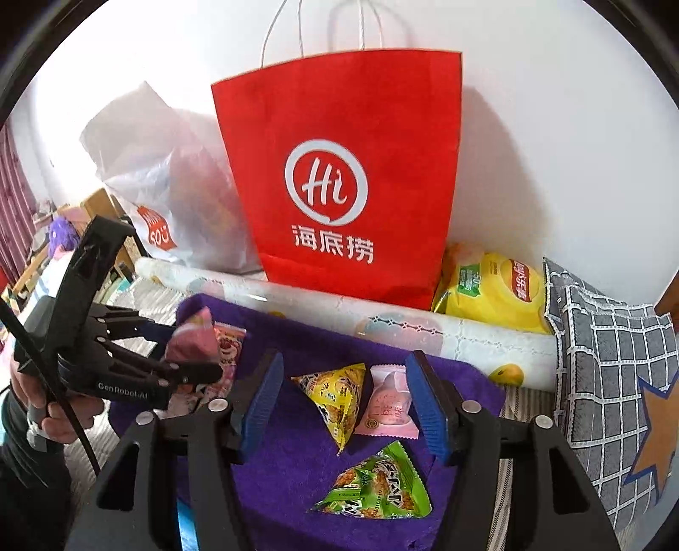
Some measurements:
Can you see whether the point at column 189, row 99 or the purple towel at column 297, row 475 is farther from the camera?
The point at column 189, row 99.
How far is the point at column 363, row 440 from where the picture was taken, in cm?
That's 19.9 cm.
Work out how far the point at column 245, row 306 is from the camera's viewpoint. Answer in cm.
The camera is 28.2 cm from the point at column 245, row 306.
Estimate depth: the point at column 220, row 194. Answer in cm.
Roughly 30.8 cm from the viewpoint.
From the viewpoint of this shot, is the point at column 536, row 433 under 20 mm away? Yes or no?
no
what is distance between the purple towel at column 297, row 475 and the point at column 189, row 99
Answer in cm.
52.5 cm or so.
